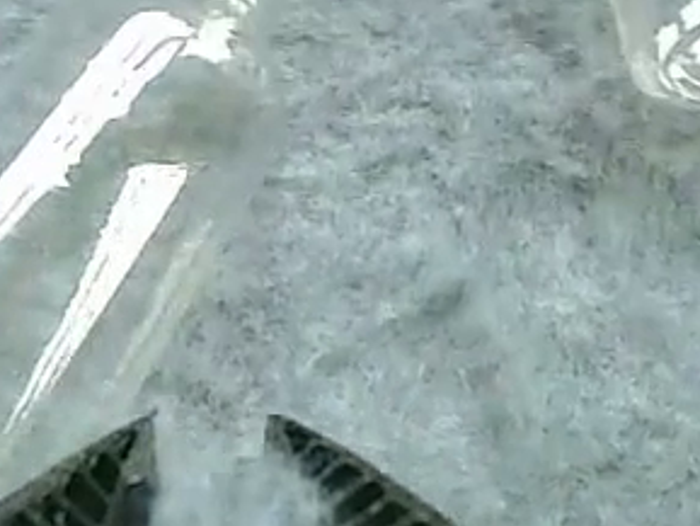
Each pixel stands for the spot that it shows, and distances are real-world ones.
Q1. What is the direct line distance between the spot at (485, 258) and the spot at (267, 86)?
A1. 0.050 m

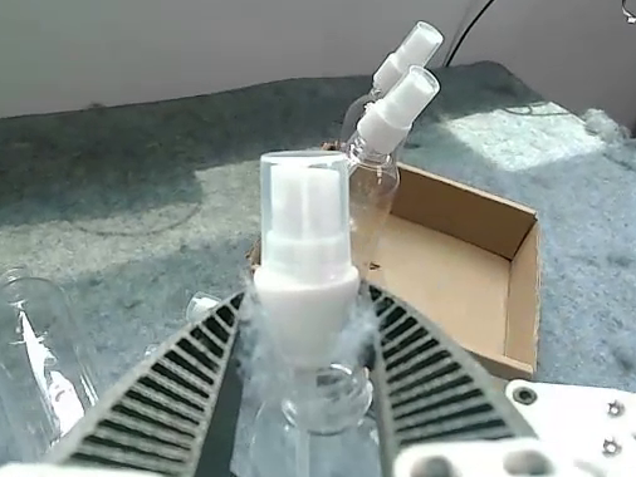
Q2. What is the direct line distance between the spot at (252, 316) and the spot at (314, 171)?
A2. 0.033 m

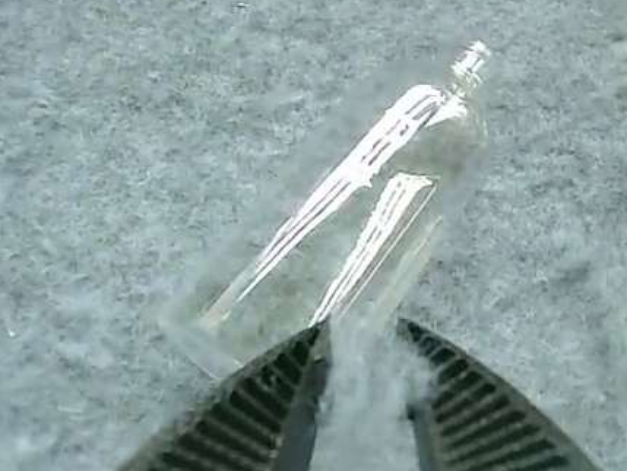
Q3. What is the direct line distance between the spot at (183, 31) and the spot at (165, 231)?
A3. 0.069 m

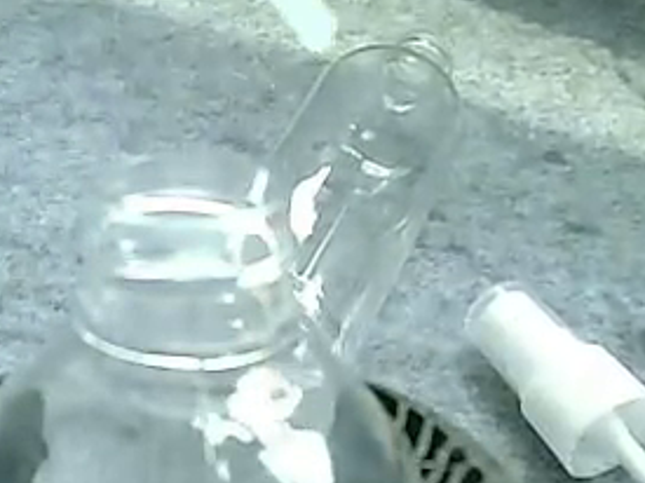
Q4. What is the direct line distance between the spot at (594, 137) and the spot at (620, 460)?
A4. 0.115 m

